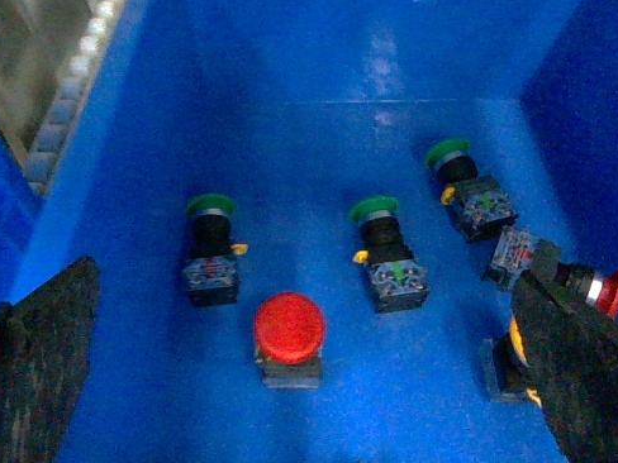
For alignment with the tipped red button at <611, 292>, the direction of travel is right.
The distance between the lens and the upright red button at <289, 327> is 29 centimeters.
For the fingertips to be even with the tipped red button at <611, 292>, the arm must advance 16 centimeters.
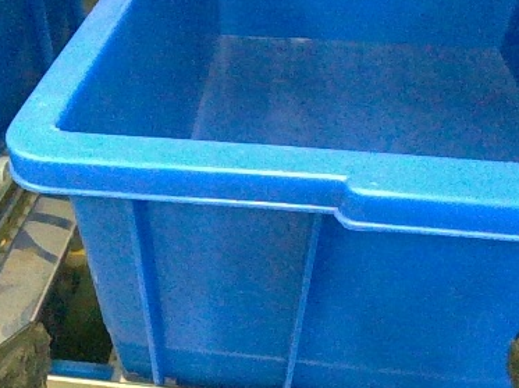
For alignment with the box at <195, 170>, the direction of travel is left.
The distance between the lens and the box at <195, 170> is 16 centimeters.
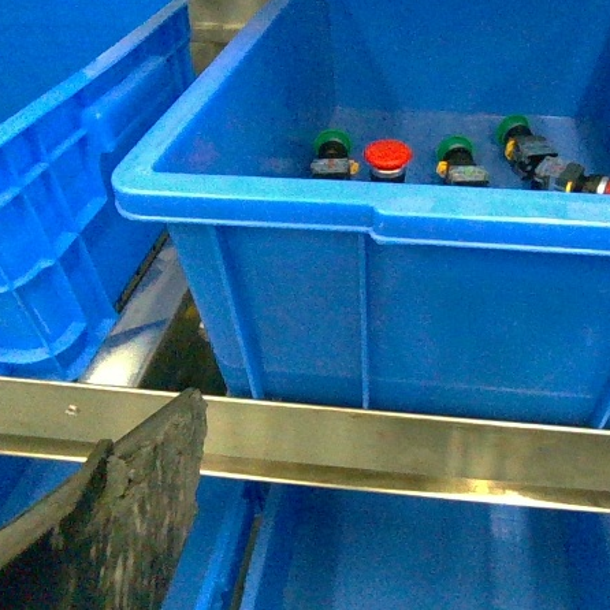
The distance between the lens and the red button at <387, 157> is 51 centimeters.
